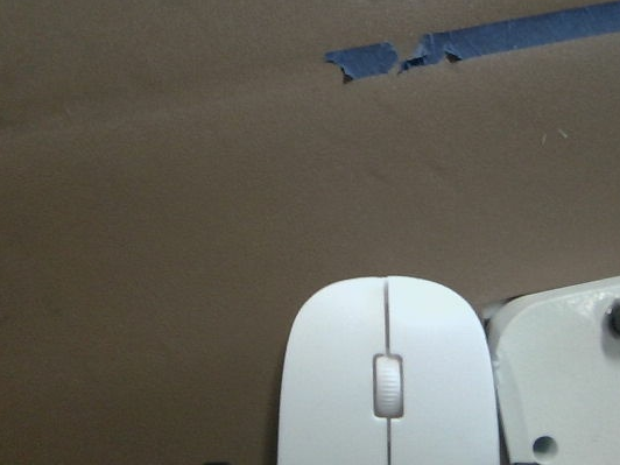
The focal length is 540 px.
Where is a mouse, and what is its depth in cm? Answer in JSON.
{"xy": [387, 380], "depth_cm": 14.1}
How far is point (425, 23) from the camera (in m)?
0.172
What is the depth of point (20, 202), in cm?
16.5
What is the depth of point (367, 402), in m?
0.140
